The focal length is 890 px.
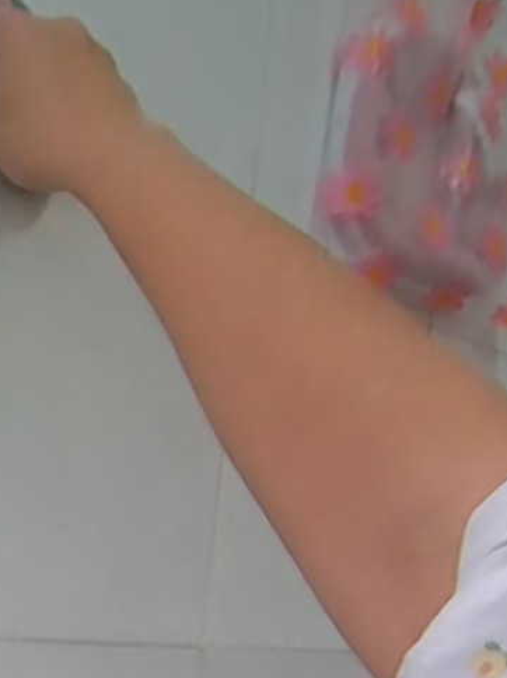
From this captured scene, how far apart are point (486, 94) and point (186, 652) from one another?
1.995 ft

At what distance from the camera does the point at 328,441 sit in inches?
10.07

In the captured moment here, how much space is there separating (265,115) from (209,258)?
19.73 inches

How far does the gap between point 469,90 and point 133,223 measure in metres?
0.651

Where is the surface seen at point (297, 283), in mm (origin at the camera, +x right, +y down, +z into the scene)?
(14, -17, 283)

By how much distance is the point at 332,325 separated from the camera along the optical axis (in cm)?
26.8

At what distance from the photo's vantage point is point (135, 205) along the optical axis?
33.6cm

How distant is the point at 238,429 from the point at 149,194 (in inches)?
4.00

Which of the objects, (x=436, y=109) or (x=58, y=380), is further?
(x=436, y=109)

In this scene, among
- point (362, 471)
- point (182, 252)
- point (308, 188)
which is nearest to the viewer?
point (362, 471)

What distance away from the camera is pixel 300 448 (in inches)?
10.35

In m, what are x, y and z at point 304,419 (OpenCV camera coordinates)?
(0.015, 0.024, 0.264)

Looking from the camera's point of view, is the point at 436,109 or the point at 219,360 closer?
the point at 219,360

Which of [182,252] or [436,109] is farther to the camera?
[436,109]

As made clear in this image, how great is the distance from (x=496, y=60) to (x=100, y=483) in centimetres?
59.9

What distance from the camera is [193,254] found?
0.311 m

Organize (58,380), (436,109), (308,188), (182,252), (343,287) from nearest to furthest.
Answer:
(343,287), (182,252), (58,380), (308,188), (436,109)

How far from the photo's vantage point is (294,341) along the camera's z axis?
0.899ft

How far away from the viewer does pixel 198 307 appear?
30.3cm

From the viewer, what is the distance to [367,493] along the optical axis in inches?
9.56

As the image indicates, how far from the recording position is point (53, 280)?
2.099ft

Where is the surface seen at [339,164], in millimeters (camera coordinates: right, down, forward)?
(76, -153, 801)

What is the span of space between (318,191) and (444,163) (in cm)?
15.2
